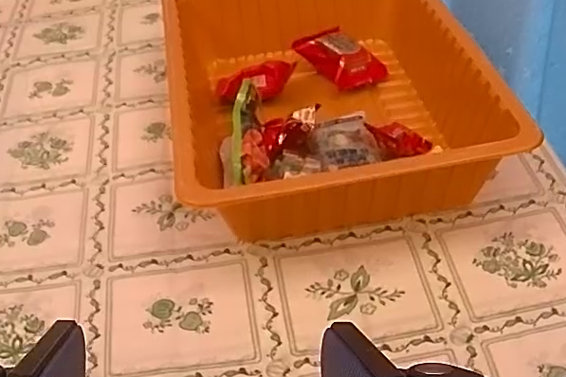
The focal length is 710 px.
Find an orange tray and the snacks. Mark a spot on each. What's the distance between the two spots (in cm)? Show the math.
Orange tray: pixel (471, 72), depth ≈ 45.8 cm
Snacks: pixel (307, 123), depth ≈ 49.1 cm
Difference across the image ≈ 11.5 cm
Depth difference = 49.1 - 45.8 = 3.3 cm
Straight-line distance = √(difference across the image² + depth difference²) = √(11.5² + 3.3²) = 12.0 cm
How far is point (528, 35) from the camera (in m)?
1.07
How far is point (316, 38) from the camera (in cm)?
57.0
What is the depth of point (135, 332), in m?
0.40
